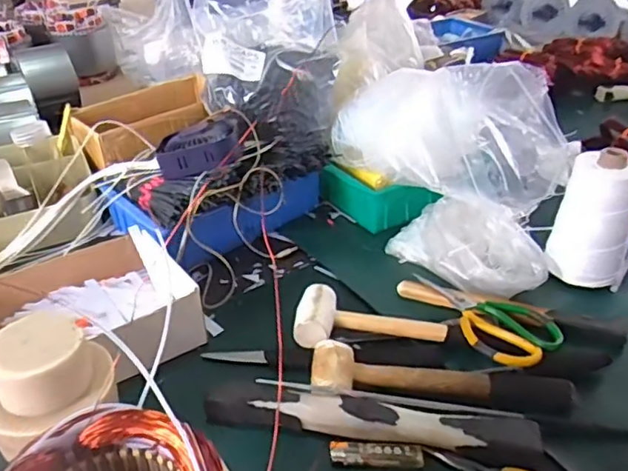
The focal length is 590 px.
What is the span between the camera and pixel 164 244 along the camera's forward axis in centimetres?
75.4

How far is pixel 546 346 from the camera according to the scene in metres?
0.65

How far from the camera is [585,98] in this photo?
140.1cm

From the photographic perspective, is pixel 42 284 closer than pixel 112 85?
Yes

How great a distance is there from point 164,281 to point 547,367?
1.512 feet

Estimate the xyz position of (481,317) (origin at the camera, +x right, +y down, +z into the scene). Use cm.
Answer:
(19.5, 9.5, 69.5)

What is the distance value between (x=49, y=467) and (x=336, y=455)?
271 mm

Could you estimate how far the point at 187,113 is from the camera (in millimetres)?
970

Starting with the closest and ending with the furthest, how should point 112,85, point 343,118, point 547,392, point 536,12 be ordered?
point 547,392, point 343,118, point 112,85, point 536,12

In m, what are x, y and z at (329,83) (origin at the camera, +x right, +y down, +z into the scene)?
(0.024, -0.246, 0.948)

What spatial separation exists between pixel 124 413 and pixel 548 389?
0.44 meters

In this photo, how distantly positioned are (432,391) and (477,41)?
1214 millimetres

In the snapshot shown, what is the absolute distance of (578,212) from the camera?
0.77 meters

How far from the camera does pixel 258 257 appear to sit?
84.3 centimetres

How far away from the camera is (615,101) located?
140.2 cm

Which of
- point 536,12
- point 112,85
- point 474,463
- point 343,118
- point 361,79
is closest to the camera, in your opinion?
point 474,463

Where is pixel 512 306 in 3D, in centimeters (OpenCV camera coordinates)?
(23.6, 8.5, 71.5)

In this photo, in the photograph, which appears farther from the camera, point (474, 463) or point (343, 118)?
point (343, 118)

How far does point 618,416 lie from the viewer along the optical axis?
2.099 feet

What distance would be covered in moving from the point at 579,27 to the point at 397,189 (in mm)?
1275

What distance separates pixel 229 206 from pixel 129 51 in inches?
39.35

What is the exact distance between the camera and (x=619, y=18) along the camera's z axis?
5.651 feet

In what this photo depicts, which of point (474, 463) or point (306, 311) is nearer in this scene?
point (474, 463)
